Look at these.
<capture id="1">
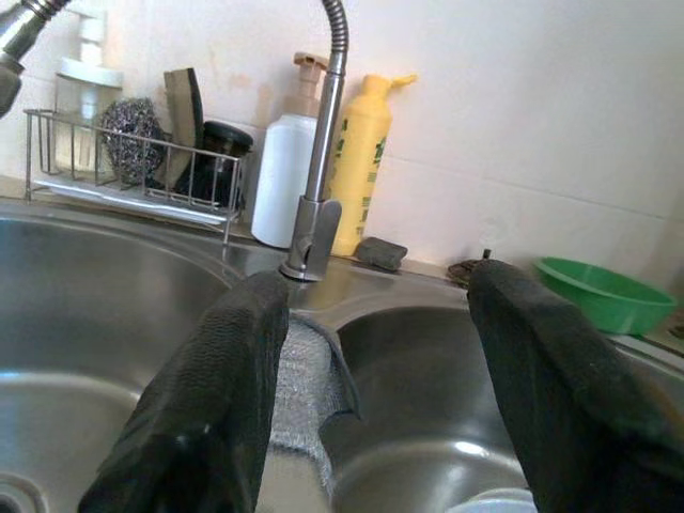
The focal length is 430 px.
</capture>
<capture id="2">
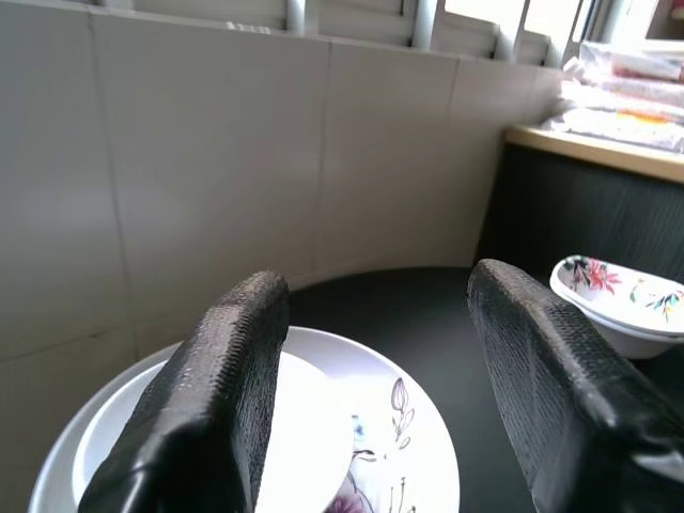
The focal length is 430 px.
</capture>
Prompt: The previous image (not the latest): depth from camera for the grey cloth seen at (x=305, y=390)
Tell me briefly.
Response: 22.6 cm, roughly.

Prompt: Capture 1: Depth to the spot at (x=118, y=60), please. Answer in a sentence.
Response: It's 43.3 cm away.

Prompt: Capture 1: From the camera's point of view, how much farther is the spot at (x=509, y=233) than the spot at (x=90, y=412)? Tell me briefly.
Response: Around 13.4 cm deeper.

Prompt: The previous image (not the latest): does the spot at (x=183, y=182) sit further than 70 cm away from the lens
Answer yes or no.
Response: no

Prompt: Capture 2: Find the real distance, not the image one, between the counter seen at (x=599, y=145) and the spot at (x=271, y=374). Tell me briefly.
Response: Straight line: 64.5 cm.

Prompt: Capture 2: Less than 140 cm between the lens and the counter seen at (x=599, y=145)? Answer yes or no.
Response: yes

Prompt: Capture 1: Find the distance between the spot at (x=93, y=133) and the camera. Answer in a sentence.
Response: The depth is 40.9 cm.

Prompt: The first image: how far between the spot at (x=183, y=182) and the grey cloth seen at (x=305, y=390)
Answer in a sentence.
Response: My estimate is 26.9 cm.

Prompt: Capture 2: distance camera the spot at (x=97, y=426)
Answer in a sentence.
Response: It's about 22.6 cm away.

